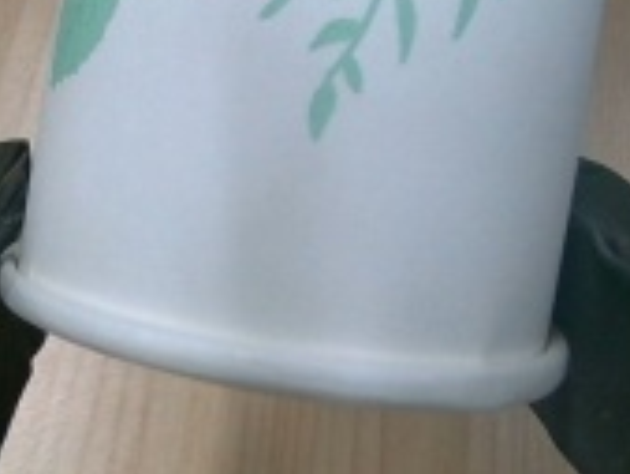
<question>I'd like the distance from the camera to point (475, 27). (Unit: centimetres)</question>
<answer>6.1 centimeters</answer>
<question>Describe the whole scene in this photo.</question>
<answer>A white paper cup with green leaf designs fills most of the view, with its rolled rim toward the bottom. Dark gripper fingers are at the left and right sides. Behind it is a light surface with a wood grain.</answer>
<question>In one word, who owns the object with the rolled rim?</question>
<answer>Unknown</answer>
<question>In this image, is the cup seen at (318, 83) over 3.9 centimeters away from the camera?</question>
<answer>Yes</answer>
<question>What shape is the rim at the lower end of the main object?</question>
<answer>It is a rounded, rolled edge that looks curved from this angle.</answer>
